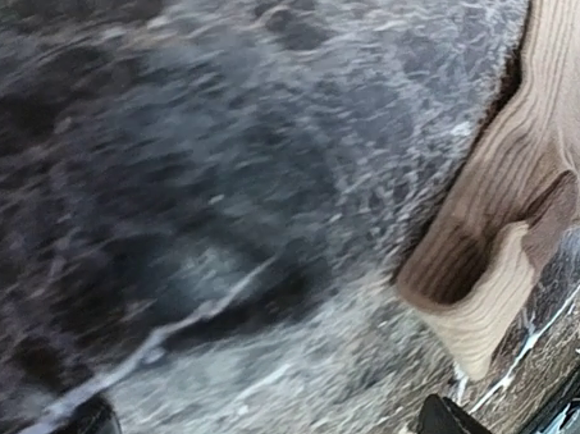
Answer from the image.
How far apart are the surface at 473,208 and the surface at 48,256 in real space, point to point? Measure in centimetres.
12.0 cm
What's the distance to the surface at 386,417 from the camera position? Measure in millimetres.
160 mm
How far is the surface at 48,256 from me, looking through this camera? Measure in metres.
0.076 m
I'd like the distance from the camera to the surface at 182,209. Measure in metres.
0.088 m
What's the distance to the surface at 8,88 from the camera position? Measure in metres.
0.063 m
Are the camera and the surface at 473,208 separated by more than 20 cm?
no
